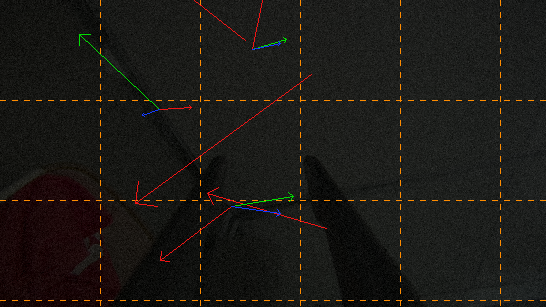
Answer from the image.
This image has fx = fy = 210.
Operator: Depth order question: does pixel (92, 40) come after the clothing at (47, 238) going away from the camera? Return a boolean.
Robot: True
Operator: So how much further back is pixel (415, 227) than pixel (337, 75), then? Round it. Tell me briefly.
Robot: 36 centimeters, approximately.
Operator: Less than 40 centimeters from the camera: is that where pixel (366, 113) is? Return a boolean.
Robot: False
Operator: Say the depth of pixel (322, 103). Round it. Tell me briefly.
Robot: 65 centimeters, roughly.
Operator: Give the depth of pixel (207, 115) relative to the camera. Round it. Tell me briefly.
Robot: Estimated at 69 centimeters.
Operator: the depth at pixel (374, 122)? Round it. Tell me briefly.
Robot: 68 centimeters, roughly.
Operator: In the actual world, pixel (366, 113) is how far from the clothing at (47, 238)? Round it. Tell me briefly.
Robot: About 77 centimeters apart.
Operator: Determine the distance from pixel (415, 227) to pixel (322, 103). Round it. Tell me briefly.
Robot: About 79 centimeters, straight-line.
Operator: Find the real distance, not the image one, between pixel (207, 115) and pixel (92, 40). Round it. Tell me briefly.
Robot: Best guess: 38 centimeters.
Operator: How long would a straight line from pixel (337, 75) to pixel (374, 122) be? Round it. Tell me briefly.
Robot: Somewhere around 21 centimeters.
